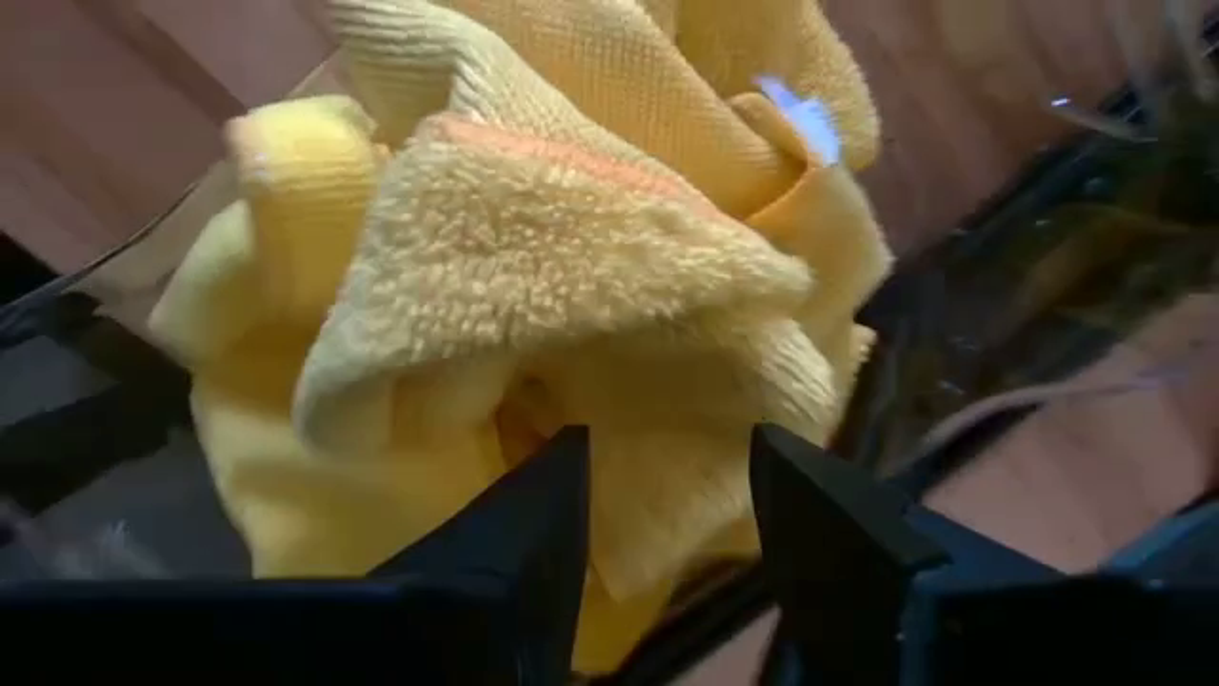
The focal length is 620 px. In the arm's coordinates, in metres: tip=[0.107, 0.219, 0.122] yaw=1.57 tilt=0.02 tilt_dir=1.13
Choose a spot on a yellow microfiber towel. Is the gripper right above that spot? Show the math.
Yellow microfiber towel: at (539, 244)
Where the gripper would land: (643, 266)
Gap right in the picture ≈ -0.025 m
Gap up in the picture ≈ 0.033 m
Picture right, in the arm's axes = (cos(yaw), sin(yaw)) = (cos(1.57), sin(1.57)) = (0.001, 1.000)
Picture up, in the arm's axes = (-sin(yaw), cos(yaw)) = (-1.000, 0.001)
Move = gap right × picture right + gap up × picture up = -0.025 × (0.001, 1.000) + 0.033 × (-1.000, 0.001) = (-0.033, -0.025) m
Target = tip + move = (0.107, 0.219) + (-0.033, -0.025) = (0.074, 0.194) m
Length of the move = √((-0.033)² + (-0.025)²) = 0.041 m
Lined up (within 0.02 m)? 0.041 ≥ 0.02, so no
